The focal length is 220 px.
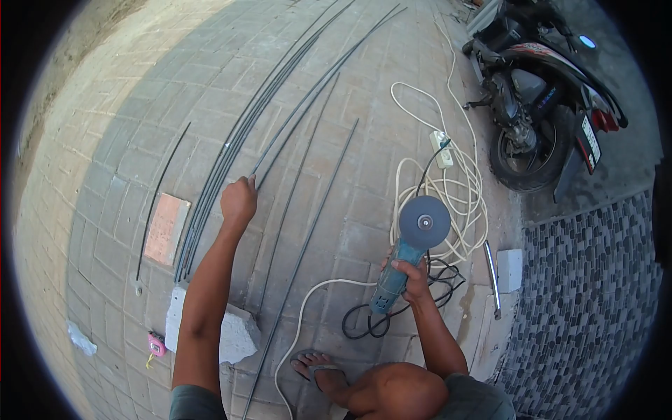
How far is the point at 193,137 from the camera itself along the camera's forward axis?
0.56m

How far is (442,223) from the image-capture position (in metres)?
0.37

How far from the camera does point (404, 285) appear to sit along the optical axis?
0.42 m

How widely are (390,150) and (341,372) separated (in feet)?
2.51

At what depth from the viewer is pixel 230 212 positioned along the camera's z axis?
0.42 m

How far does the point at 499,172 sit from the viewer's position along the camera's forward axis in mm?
873

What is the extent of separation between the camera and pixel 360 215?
66.2 cm

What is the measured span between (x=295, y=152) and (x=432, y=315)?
0.59m

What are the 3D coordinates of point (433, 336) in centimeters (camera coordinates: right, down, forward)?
(19.7, 26.3, 37.7)

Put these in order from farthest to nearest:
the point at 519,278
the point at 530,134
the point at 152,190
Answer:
1. the point at 519,278
2. the point at 530,134
3. the point at 152,190

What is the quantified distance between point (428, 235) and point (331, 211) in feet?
1.07

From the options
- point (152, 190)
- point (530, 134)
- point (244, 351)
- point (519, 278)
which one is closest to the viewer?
point (244, 351)

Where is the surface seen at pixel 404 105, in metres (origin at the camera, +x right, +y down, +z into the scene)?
(0.283, -0.487, 0.851)

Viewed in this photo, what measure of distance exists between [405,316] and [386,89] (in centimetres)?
91.1

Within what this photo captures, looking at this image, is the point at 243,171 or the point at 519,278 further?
the point at 519,278

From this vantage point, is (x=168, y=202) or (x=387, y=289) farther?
(x=168, y=202)

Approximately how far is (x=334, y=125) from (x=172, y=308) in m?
0.76

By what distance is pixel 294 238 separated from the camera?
588 millimetres

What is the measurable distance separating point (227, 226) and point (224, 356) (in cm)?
34.7

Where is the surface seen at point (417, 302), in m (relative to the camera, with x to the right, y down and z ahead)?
(0.164, 0.192, 0.419)

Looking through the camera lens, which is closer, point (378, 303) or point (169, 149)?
point (378, 303)

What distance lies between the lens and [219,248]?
34.7 cm

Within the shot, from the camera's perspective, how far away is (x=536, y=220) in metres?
0.87
